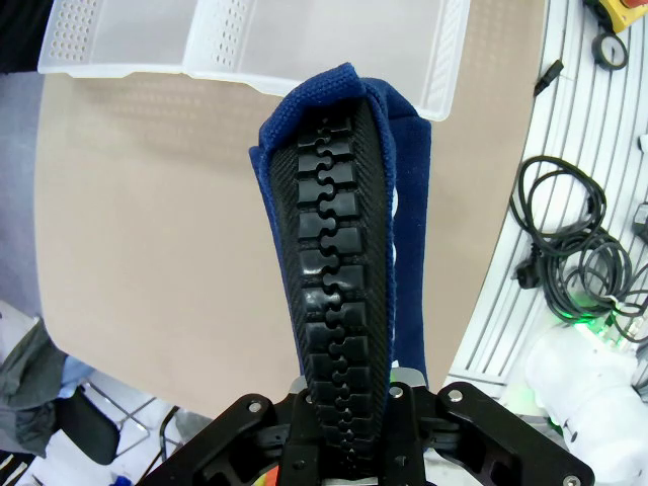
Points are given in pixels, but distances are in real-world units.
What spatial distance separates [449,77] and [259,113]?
0.186 m

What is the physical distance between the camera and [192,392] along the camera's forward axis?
45.5 cm

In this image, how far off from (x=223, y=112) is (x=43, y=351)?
1.510 metres

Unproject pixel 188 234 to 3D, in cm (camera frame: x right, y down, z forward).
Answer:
(-15.2, -1.6, 39.1)

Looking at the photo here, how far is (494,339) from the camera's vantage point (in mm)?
519

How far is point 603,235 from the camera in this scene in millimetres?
427

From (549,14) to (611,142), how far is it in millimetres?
206

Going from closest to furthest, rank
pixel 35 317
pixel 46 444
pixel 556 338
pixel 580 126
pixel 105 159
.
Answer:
1. pixel 105 159
2. pixel 580 126
3. pixel 556 338
4. pixel 46 444
5. pixel 35 317

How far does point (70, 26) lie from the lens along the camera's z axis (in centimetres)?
29.6

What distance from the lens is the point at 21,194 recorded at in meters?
1.504

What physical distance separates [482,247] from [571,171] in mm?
224

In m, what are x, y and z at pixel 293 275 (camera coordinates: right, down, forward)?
(-0.007, 0.006, 0.079)

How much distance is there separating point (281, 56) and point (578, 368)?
0.526 metres

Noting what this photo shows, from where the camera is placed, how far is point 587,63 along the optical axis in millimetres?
385

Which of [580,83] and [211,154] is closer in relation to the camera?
[211,154]

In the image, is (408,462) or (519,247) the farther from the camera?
(519,247)

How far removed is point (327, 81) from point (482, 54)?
1.001 feet

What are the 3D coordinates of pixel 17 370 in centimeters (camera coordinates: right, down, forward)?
(-122.8, 48.3, 103.9)

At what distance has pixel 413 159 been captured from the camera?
0.141 metres

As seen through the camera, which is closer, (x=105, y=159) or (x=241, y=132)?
(x=241, y=132)

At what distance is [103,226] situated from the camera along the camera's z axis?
0.406 meters

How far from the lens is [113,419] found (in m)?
1.775

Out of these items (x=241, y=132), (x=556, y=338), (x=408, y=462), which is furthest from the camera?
(x=556, y=338)
